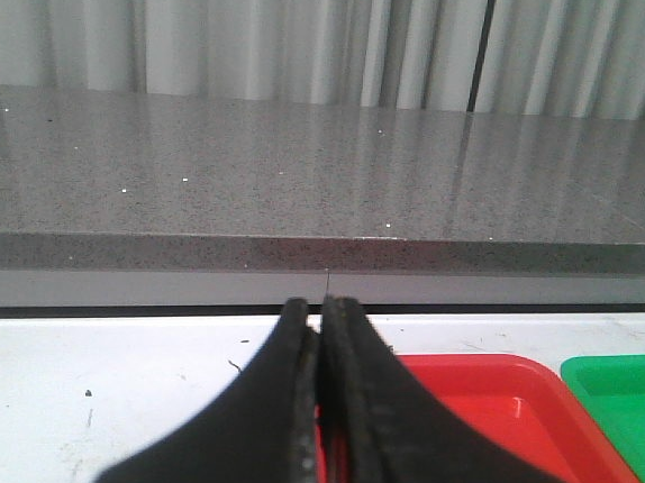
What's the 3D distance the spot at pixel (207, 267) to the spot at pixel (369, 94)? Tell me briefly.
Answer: Just about 0.733 meters.
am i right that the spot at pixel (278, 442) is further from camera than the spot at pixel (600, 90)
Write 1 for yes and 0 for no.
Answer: 0
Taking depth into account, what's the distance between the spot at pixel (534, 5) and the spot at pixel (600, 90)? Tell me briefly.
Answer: Around 0.270 meters, point to point.
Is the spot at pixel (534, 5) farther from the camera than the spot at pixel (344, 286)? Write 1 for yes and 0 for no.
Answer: 1
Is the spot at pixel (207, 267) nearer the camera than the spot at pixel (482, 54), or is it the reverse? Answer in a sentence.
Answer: That would be the spot at pixel (207, 267).
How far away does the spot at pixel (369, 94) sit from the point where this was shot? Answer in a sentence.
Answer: I'd say 1.176 meters.
